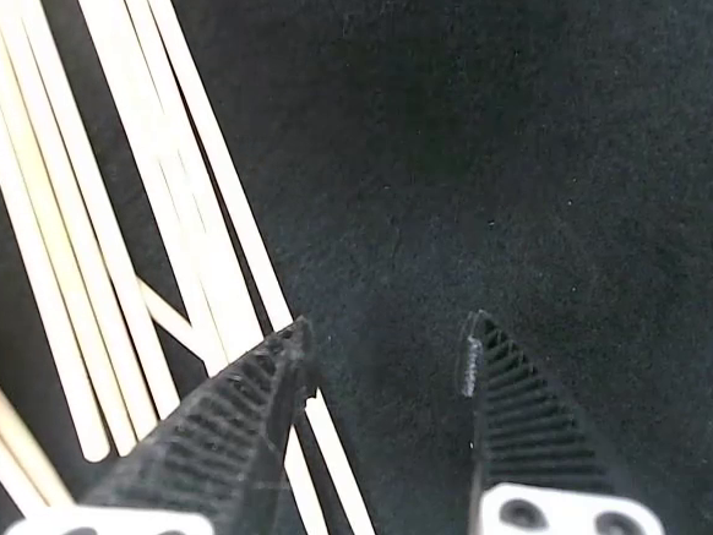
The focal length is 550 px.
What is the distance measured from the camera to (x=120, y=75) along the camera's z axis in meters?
0.154

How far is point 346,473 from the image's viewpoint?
160 mm

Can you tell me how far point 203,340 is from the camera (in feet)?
0.504

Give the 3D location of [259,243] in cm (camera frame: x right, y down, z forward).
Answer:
(-2.8, -0.7, 15.8)

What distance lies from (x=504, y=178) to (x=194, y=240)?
0.094 metres

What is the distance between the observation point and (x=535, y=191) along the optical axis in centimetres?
17.3

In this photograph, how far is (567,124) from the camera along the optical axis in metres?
0.175

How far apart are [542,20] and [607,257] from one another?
0.255 feet

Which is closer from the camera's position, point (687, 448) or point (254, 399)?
point (254, 399)

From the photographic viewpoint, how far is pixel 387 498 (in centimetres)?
16.2

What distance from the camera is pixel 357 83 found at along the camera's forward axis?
0.166 meters

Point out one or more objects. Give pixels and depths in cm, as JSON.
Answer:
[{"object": "chopsticks", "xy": [97, 223], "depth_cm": 15.0}]

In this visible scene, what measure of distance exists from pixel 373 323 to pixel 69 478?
0.092 meters

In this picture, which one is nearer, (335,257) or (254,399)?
(254,399)

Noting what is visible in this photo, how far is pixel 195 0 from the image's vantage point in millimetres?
160

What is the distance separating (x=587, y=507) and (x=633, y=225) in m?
0.121

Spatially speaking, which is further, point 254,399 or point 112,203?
point 112,203

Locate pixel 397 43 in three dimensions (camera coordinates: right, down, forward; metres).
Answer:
(0.012, -0.068, 0.168)
